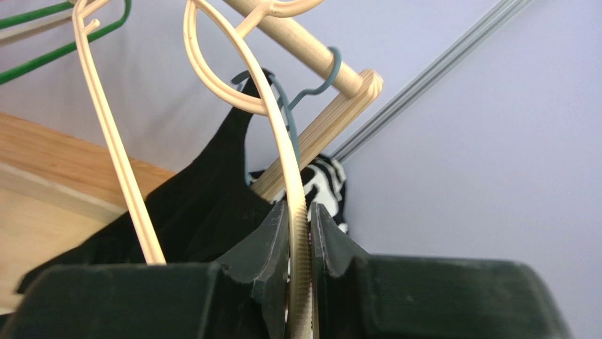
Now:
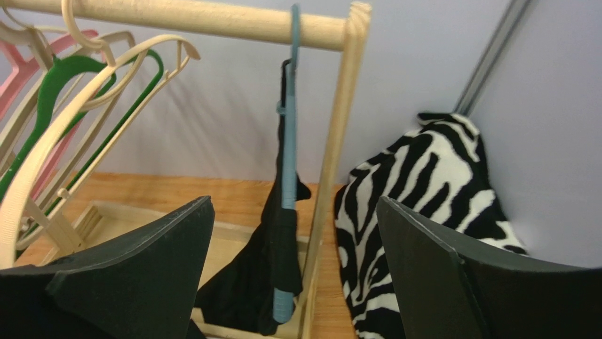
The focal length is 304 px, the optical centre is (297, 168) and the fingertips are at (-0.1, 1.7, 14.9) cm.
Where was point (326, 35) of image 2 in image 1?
[349, 84]
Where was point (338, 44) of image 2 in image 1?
[352, 94]
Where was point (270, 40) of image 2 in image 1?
[309, 65]
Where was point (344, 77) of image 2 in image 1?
[345, 118]
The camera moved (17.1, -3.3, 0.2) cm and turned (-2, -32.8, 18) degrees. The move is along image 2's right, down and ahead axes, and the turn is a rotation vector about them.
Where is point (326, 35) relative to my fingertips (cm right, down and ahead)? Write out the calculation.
Same point in image 1: (349, 84)
Lens distortion: small
With the camera's turn undone = (349, 84) rotated by (2, 32.8, -18) degrees = (528, -3)
Shift in x = 528 - 326 = 202 px
Pixels from centre = 528 - 297 = 231 px
Depth = (focal length × move right - pixels from centre × move ahead) / shift = (304 × 17.1 - 231 × 0.2) / 202 = (5198.4 - 46.2) / 202 = 5152.2 / 202 = 25.5 cm
Right of the camera = (x - centre x) × depth / focal length = (326 - 297) × 25.5 / 304 = 2.4 cm
Down from the camera = (y - centre y) × depth / focal length = (35 - 168) × 25.5 / 304 = -11.2 cm
From the fingertips = (right, down, depth) - fingertips = (2.4, -11.2, 25.5) - (-0.1, 1.7, 14.9) = (2.5, -12.9, 10.6) cm
Is that point where the fingertips would close? no
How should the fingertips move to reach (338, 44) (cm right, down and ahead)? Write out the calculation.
Same point in image 1: (352, 94)
Lens distortion: small
With the camera's turn undone = (352, 94) rotated by (2, 32.8, -18) degrees = (537, 7)
Shift in x = 537 - 338 = 199 px
Pixels from centre = 537 - 297 = 240 px
Depth = (focal length × move right - pixels from centre × move ahead) / shift = (304 × 17.1 - 240 × 0.2) / 199 = (5198.4 - 48) / 199 = 5150.4 / 199 = 25.9 cm
Right of the camera ≈ 3.6 cm
Down from the camera ≈ -10.7 cm
From the fingertips = (right, down, depth) - fingertips = (3.6, -10.7, 25.9) - (-0.1, 1.7, 14.9) = (3.7, -12.4, 11.0) cm
Is that point where the fingertips would close? no
